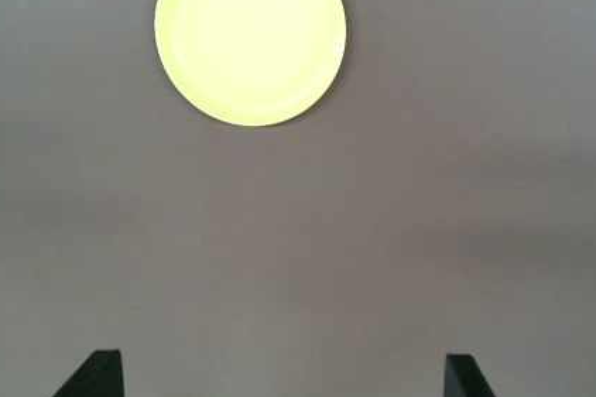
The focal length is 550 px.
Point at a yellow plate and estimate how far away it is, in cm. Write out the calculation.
Pixel: (252, 24)
Opposite edges: (156, 27), (345, 27)
Size in the image = 345 - 156 = 189 px
Real size ~ 18.4 cm
Depth = focal length * real size / size in the image = 550 * 18.4 / 189 = 53.5 cm
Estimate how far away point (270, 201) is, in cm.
59.0
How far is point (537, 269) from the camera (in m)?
0.605
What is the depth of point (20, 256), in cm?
61.3
